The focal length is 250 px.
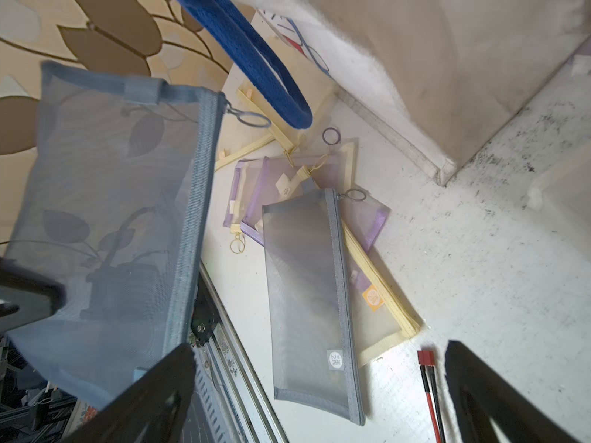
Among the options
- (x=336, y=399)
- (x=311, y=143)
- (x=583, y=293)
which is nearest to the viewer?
(x=583, y=293)

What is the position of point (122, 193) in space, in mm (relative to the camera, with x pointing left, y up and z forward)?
(113, 18, 173)

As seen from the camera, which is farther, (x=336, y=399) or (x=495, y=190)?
(x=336, y=399)

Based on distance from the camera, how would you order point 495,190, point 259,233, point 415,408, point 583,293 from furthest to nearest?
point 259,233, point 415,408, point 495,190, point 583,293

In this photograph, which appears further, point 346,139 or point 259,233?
point 259,233

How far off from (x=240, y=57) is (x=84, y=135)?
0.12 metres

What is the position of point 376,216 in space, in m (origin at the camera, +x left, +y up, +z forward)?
(-0.090, 0.005, 0.266)

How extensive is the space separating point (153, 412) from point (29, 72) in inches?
26.21

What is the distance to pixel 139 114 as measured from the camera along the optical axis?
0.543ft

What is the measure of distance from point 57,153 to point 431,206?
30.2 cm

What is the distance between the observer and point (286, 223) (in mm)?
349

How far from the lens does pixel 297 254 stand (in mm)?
330

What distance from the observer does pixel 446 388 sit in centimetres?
20.5

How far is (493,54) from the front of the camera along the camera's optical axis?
0.535 feet

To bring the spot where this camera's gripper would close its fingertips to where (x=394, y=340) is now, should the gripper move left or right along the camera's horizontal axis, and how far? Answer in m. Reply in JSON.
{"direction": "right", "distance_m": 0.089}

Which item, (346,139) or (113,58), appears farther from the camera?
(113,58)

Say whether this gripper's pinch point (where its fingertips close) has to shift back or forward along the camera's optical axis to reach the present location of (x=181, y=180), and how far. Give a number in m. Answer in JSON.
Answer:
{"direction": "forward", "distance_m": 0.062}

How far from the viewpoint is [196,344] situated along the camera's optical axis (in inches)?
18.39

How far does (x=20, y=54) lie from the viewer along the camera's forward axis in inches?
18.28

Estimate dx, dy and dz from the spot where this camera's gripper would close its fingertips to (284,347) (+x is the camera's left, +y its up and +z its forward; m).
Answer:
(0.021, -0.105, 0.234)

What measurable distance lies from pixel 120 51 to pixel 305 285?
1.914ft

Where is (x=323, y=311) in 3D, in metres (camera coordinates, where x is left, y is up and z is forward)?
(-0.036, -0.100, 0.296)

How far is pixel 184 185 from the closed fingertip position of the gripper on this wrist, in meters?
0.12

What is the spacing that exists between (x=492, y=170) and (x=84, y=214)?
31.7 centimetres

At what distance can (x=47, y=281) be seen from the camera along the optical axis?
0.19 metres

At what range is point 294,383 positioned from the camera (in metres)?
0.31

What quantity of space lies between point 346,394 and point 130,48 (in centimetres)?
69.6
